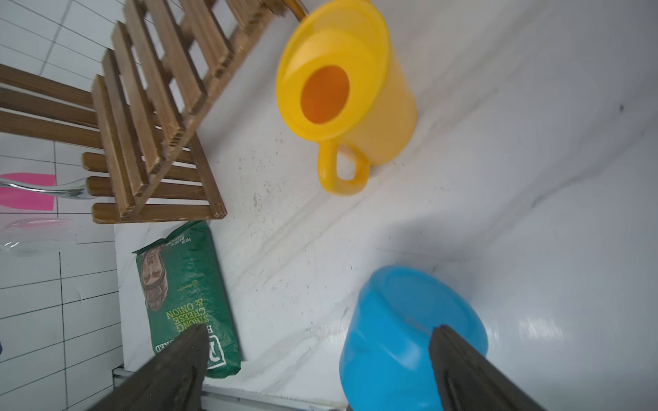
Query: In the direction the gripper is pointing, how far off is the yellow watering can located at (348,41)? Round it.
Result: Still 5 in.
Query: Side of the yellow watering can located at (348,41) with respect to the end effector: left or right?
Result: Easy: right.
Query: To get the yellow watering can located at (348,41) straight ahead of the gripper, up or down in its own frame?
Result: The gripper should go up.
